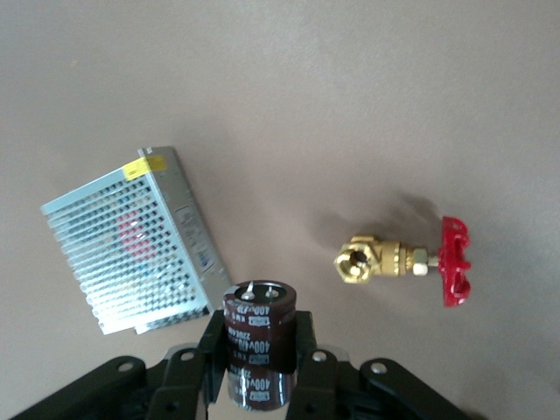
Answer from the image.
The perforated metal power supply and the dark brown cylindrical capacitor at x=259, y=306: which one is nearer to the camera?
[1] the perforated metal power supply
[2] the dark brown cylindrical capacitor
2
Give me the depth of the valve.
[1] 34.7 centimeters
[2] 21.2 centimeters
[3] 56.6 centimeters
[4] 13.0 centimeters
2
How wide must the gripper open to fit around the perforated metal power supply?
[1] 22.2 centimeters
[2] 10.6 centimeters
2
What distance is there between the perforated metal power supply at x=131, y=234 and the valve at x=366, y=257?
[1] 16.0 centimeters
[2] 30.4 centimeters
1
